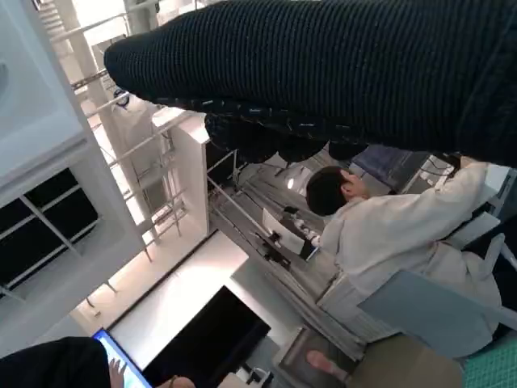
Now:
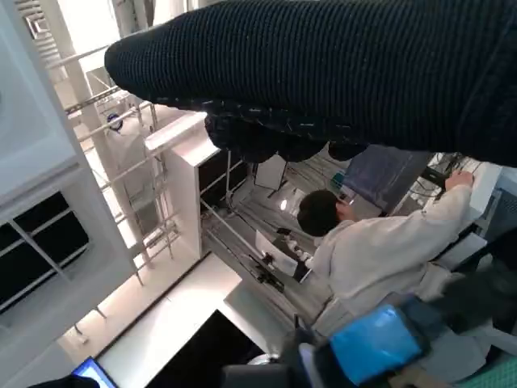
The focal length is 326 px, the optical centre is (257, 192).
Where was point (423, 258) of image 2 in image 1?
[435, 236]
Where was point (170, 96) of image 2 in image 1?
on the gripper
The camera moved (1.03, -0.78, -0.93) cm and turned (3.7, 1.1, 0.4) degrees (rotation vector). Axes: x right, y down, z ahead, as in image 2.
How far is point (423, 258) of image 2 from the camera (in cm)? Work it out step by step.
In image 1: (435, 236)
Lens distortion: small
With the camera's turn undone = (435, 236) rotated by (-3.7, -1.1, -0.4) degrees = (429, 256)
Shift in x = 429 − 423 = 6 px, too small to triangulate
Estimated depth ≈ 92.5 cm
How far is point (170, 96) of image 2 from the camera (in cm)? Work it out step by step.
In image 1: it moves with the camera, so can't triangulate
Estimated depth ≈ 7.9 cm
